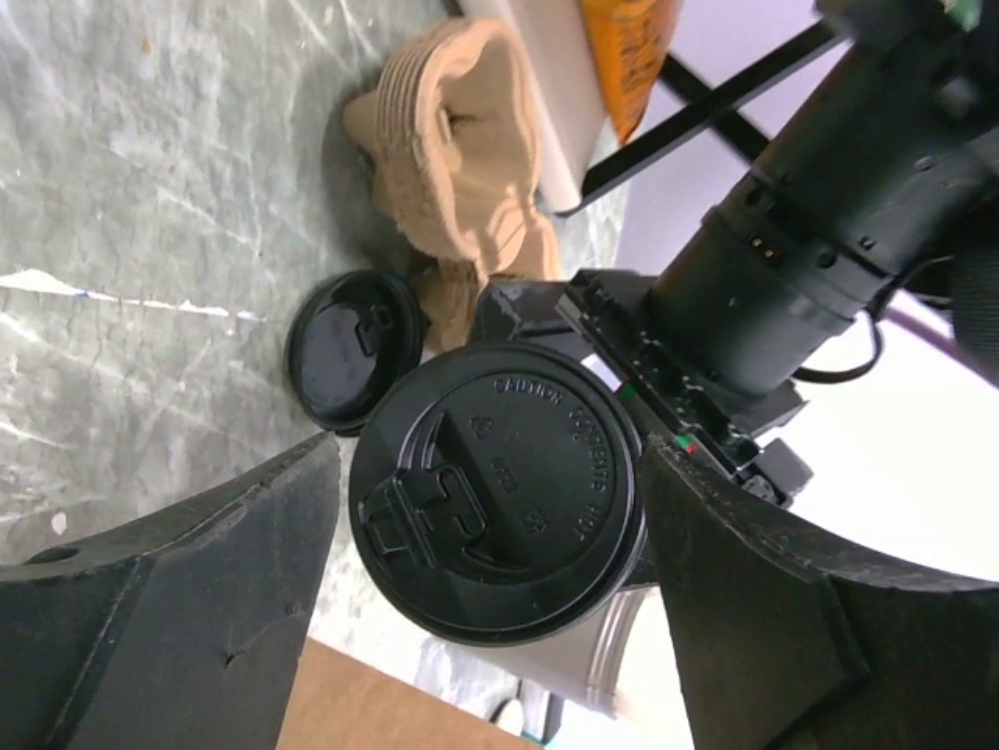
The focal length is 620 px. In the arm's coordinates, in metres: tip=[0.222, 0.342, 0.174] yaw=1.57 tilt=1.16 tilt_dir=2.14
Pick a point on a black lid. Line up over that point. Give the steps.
Black lid: pixel (497, 522)
Going straight down, the gripper lands at: (98, 348)
Gap right in the picture ≈ 0.015 m
Gap up in the picture ≈ -0.032 m
Picture right, in the arm's axes = (cos(yaw), sin(yaw)) = (cos(1.57), sin(1.57)) = (0.001, 1.000)
Picture up, in the arm's axes = (-sin(yaw), cos(yaw)) = (-1.000, 0.001)
Move = gap right × picture right + gap up × picture up = 0.015 × (0.001, 1.000) + (-0.032) × (-1.000, 0.001) = (0.032, 0.015) m
Target = tip + move = (0.222, 0.342) + (0.032, 0.015) = (0.254, 0.357) m
Distance to move = √(0.032² + 0.015²) = 0.035 m
Lined up already (within 0.02 m)? 0.035 ≥ 0.02, so no
